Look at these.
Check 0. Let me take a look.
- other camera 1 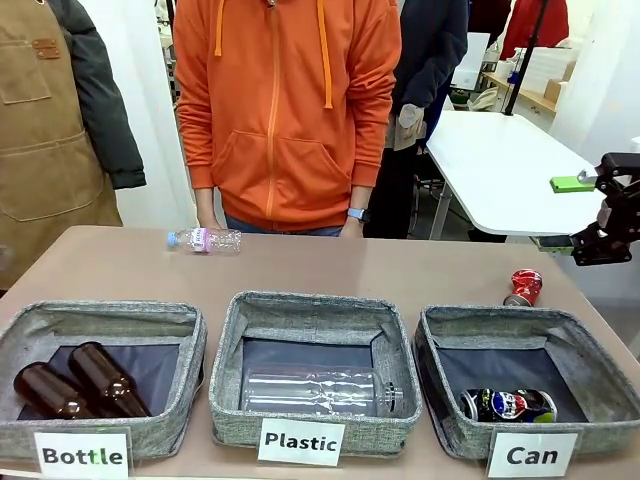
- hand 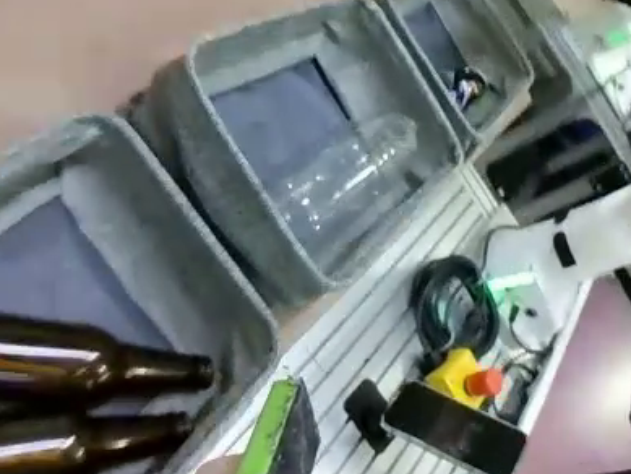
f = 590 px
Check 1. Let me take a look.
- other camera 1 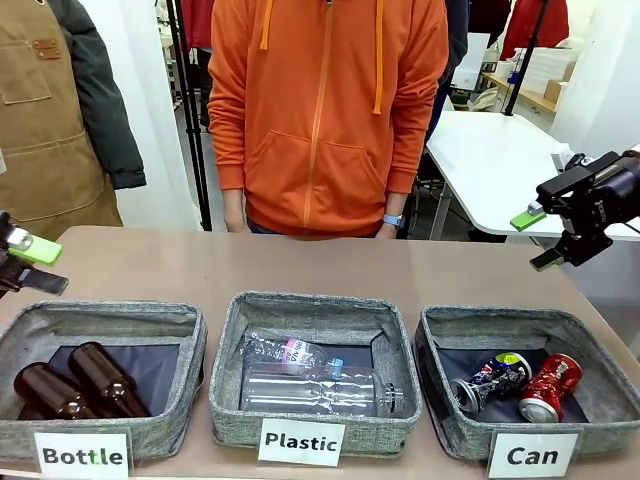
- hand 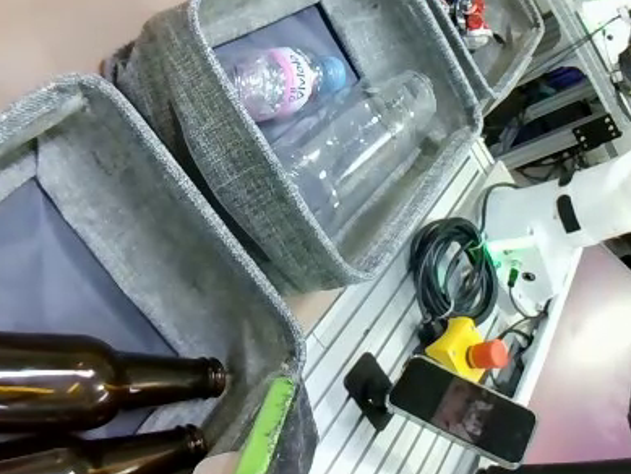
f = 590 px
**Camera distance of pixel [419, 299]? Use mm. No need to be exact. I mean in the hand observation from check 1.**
Looking through the camera, pixel [419, 299] is about 780 millimeters away.

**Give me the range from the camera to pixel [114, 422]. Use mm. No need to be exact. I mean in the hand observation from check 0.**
The z-distance from the camera to pixel [114, 422] is 357 millimeters.

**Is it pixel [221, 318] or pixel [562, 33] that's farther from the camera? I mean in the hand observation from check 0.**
Depth comparison of pixel [221, 318] and pixel [562, 33]: the farther is pixel [562, 33].

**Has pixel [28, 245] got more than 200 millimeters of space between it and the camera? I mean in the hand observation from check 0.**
Yep

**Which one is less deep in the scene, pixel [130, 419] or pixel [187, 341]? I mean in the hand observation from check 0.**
In the depth comparison of pixel [130, 419] and pixel [187, 341], the closer one is pixel [130, 419].

